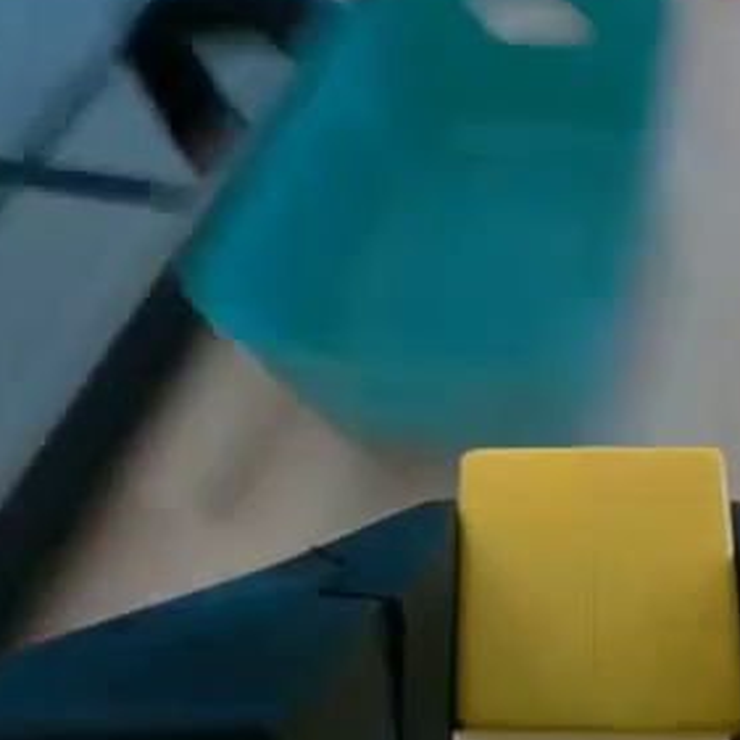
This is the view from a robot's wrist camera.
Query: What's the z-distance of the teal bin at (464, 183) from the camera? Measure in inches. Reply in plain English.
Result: Seen from the camera, the teal bin at (464, 183) lies at a depth of 11.3 in.
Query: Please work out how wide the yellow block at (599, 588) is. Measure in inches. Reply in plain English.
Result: The physical width of the yellow block at (599, 588) comes out to 1.1 in.
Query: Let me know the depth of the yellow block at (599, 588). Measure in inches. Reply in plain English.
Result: The yellow block at (599, 588) sits 3.5 in from the camera.
